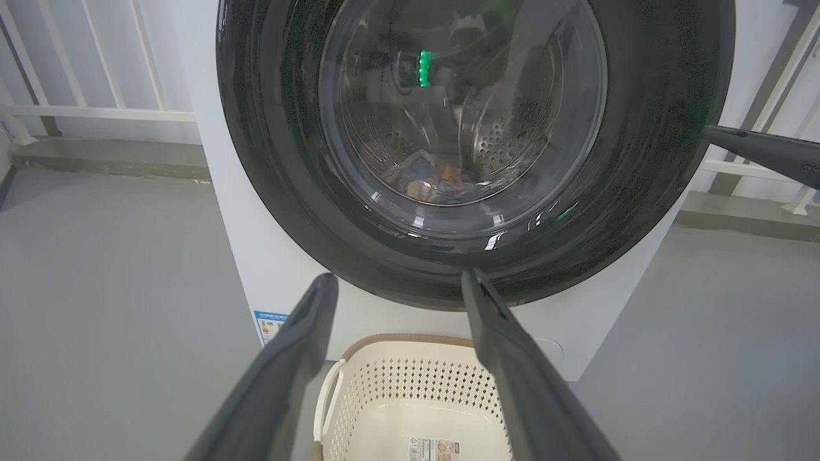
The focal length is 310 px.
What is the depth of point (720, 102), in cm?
24.8
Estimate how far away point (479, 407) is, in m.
0.493
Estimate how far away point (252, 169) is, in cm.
32.6
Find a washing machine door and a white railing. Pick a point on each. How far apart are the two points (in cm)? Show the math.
Washing machine door: pixel (269, 159), depth: about 32.5 cm
White railing: pixel (96, 115), depth: about 111.9 cm
Offset in the image plane: about 107.2 cm
Depth offset = 111.9 - 32.5 = 79.4 cm
Distance = sqrt(offset in the image plane^2 + depth offset^2) = sqrt(107.2^2 + 79.4^2) = 133.4 cm
